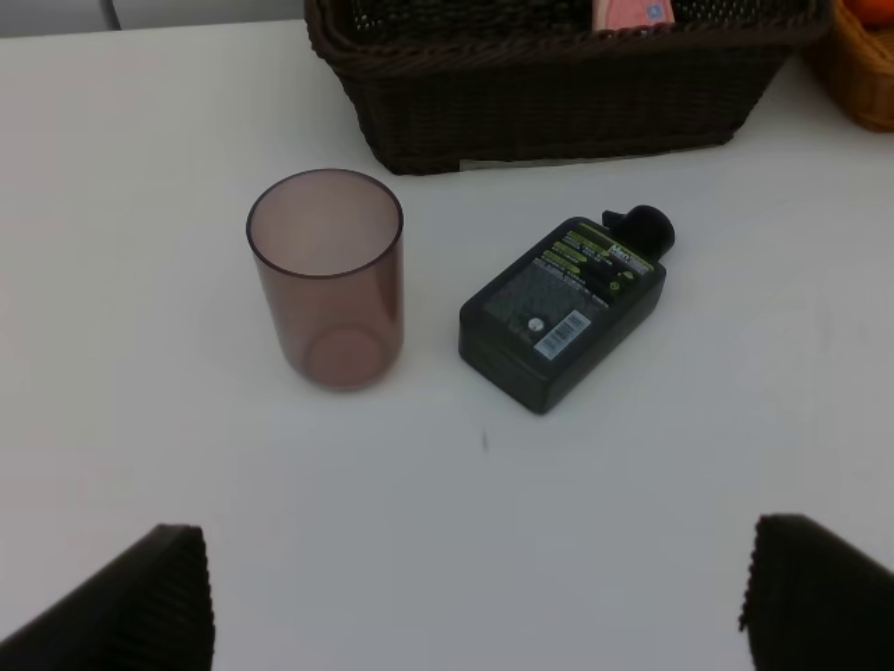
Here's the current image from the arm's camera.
Query: Report the longest visible dimension of the mauve cup seen at 327,277. Use m. Format: JSON
Result: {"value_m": 0.108}
Query: How far should the jaws open to grab the mauve cup seen at 327,277, in m? Format: JSON
Result: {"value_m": 0.065}
Query: Set the gripper width for the flat dark-green bottle seen at 566,308: how wide is it, in m? Format: JSON
Result: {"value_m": 0.070}
Query: depth check: the mauve cup seen at 327,277 vs the dark-brown basket seen at 560,98, which is farther
Format: JSON
Result: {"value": "dark-brown basket"}
Query: Range to the flat dark-green bottle seen at 566,308, in m? Format: JSON
Result: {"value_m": 0.433}
